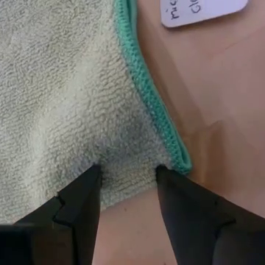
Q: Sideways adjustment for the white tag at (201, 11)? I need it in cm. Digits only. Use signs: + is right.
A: 3.4
